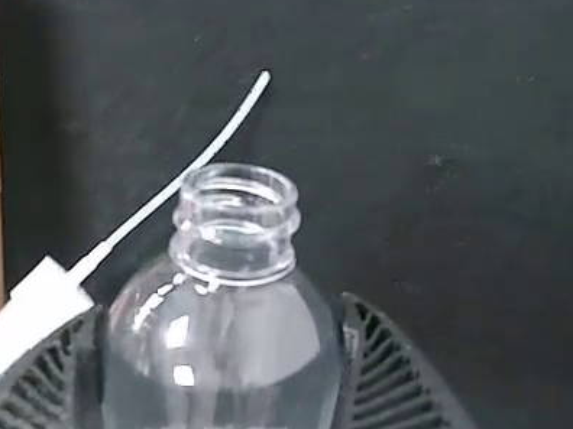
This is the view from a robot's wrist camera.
the depth at the spot at pixel (456, 46)? -> About 256 mm.
Estimate the camera's range to the spot at pixel (430, 187). -> About 237 mm.
Quick one: depth of the spot at pixel (73, 54)? -> About 259 mm.
How far does the spot at pixel (475, 392) sit from the spot at pixel (407, 299)? -> About 35 mm.
Give the depth of the spot at pixel (31, 184) relative to the camera. -> About 240 mm.
Let me know the depth of the spot at pixel (407, 299). -> About 223 mm.
